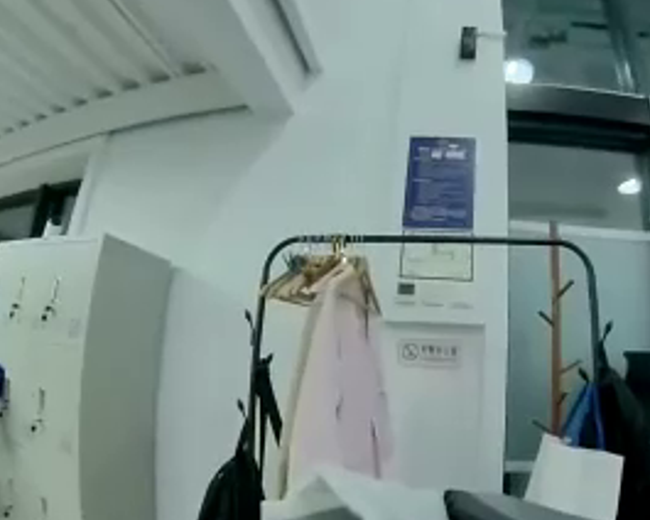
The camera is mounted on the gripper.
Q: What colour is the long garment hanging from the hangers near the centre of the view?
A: Pale pink
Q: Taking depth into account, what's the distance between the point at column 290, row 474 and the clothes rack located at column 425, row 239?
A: 0.77 m
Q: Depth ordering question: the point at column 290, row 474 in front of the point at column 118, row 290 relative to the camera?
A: yes
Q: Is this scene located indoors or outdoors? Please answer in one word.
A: Indoors
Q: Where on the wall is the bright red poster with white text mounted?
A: The poster with white text is blue, not red.
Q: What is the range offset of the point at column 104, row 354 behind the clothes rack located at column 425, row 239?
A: 0.32 m
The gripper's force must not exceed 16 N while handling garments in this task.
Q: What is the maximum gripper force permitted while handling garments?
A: The maximum permitted gripper force is 16 N.
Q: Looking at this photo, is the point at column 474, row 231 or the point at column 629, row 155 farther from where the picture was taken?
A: the point at column 629, row 155
